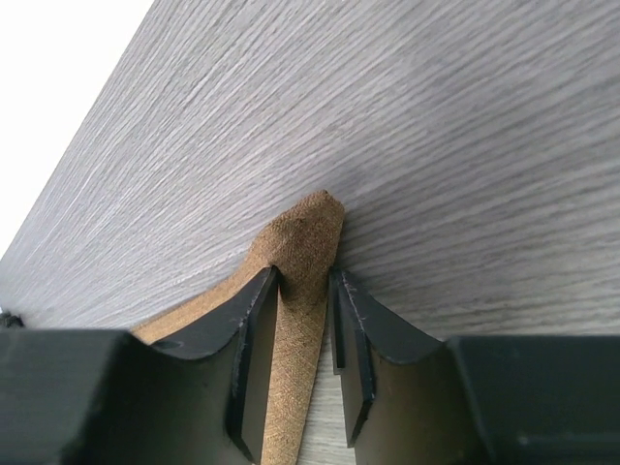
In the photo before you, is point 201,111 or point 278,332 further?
point 201,111

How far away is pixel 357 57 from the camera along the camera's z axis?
12.8cm

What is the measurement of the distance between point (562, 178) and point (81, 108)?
1.018 feet

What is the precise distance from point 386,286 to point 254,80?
102 millimetres

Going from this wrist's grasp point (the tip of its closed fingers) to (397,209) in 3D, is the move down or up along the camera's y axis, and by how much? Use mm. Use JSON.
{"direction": "up", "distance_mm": 26}

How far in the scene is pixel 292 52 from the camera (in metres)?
0.15

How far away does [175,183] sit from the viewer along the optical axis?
217mm

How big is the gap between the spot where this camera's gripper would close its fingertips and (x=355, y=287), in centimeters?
3.5

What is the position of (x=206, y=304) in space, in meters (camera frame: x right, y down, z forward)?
(-0.058, 0.040, 0.210)

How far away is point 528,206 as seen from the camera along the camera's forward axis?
0.10m

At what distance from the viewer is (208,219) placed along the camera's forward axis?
0.20 metres

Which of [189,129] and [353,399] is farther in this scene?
[189,129]

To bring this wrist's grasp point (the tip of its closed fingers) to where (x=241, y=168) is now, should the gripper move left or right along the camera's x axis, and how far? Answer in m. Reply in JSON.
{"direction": "left", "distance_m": 0.030}

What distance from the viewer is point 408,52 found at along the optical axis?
0.12 metres

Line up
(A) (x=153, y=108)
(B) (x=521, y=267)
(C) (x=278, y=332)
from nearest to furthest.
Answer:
(B) (x=521, y=267)
(C) (x=278, y=332)
(A) (x=153, y=108)

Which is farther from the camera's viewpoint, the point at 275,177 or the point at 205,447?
the point at 275,177

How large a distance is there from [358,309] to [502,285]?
46 mm

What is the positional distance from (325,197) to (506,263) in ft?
0.20

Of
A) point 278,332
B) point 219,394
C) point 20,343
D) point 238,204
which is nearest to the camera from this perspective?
point 20,343

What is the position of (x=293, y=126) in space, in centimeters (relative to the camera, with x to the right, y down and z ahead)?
(-0.7, -4.2, 15.2)

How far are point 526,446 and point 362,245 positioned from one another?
11.3 cm

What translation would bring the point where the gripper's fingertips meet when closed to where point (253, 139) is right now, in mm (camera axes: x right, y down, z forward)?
(-23, -59, 19)

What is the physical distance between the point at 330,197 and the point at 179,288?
5.55 inches

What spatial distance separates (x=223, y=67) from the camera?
172mm

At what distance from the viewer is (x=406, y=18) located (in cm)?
11.5

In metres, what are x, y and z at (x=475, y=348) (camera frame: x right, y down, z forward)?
(0.015, 0.010, 0.033)

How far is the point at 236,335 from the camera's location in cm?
8.0
